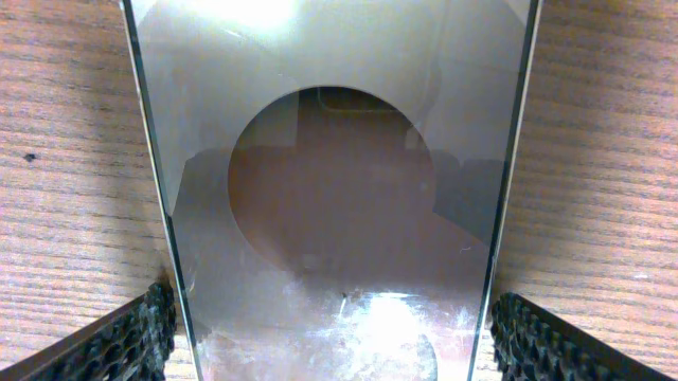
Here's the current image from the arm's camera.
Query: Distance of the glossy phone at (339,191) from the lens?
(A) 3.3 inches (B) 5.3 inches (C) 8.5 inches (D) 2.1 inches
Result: (A) 3.3 inches
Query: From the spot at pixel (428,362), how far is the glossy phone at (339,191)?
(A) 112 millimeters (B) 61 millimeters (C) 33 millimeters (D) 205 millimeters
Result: (B) 61 millimeters
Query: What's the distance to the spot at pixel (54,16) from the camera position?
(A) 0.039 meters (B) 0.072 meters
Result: (B) 0.072 meters
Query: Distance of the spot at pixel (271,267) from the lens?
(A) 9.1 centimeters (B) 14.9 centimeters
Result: (A) 9.1 centimeters
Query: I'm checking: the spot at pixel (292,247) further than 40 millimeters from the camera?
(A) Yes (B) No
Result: (A) Yes
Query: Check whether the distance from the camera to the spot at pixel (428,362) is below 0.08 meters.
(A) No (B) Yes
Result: (A) No
